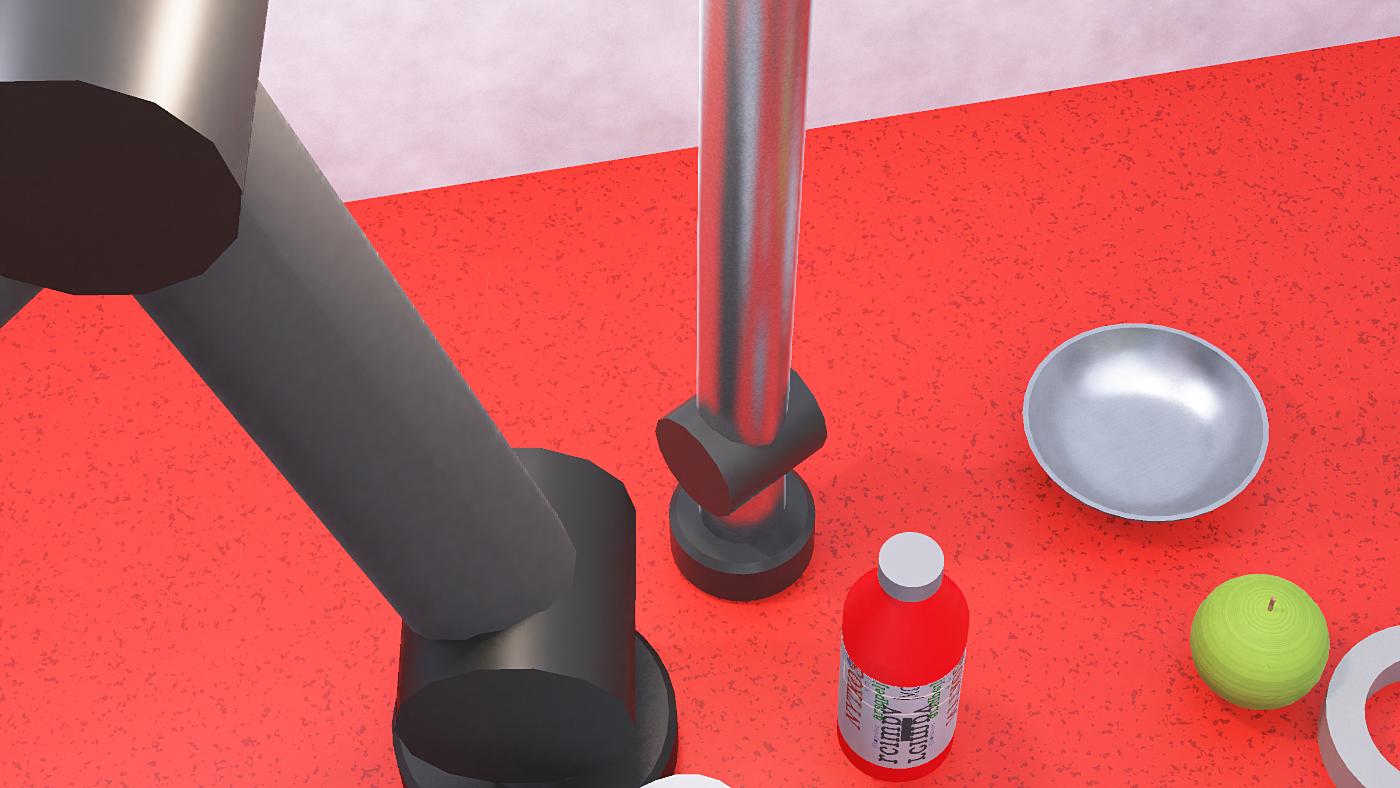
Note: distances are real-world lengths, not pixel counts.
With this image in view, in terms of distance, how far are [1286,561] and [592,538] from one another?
1.340 feet

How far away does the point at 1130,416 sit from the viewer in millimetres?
1345

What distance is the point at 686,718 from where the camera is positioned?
1.242 meters

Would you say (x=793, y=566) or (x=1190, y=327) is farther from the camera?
(x=1190, y=327)

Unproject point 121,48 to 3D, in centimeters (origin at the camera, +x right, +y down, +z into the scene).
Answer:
(-18.5, -11.0, 76.9)

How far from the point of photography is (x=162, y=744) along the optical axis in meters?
1.239

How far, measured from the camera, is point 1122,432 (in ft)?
4.392

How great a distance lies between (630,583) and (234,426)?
0.332 meters

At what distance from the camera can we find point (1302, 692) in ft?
3.962

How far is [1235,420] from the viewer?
132.5 cm

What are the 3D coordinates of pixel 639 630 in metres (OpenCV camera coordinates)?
(-0.032, 0.125, 1.274)

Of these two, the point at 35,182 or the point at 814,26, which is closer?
the point at 35,182

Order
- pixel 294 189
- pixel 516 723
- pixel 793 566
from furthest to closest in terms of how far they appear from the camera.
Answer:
pixel 793 566, pixel 516 723, pixel 294 189

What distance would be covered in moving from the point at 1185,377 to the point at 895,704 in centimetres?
30.7

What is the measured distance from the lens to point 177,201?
0.800 m

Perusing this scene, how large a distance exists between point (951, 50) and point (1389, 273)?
0.290 metres

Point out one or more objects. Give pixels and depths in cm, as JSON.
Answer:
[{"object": "bowl", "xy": [1145, 422], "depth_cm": 134.2}]

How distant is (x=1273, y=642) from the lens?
3.911 feet
